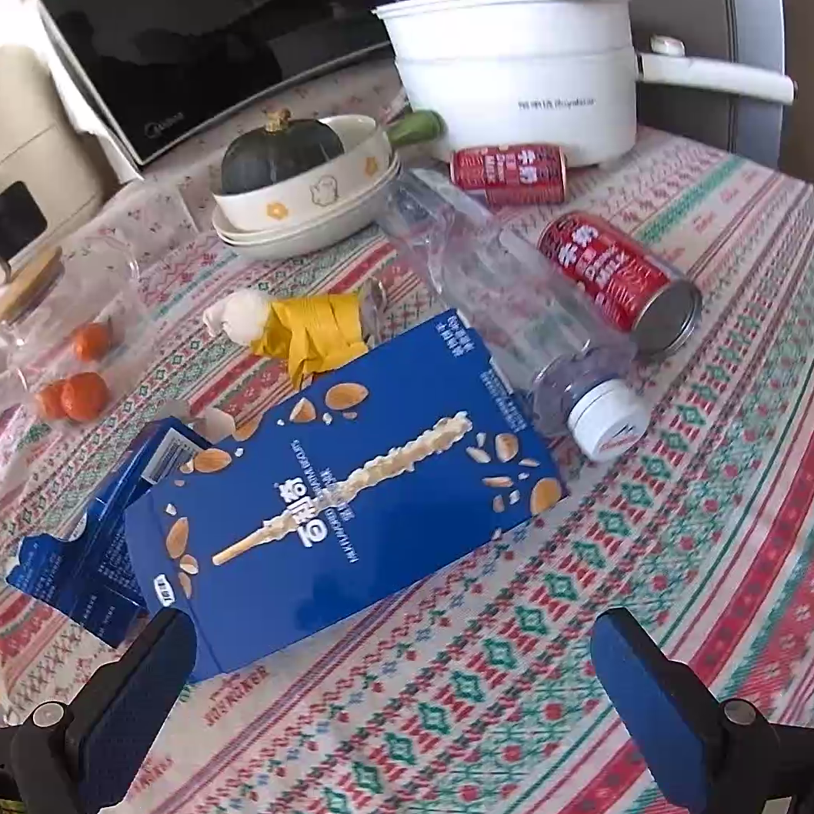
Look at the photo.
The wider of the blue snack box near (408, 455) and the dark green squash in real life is the blue snack box.
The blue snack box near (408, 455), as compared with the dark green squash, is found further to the right in the image.
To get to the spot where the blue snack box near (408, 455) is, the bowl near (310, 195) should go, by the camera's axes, 6.8 cm right, 19.8 cm down and 11.7 cm back.
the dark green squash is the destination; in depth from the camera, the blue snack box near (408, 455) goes farther
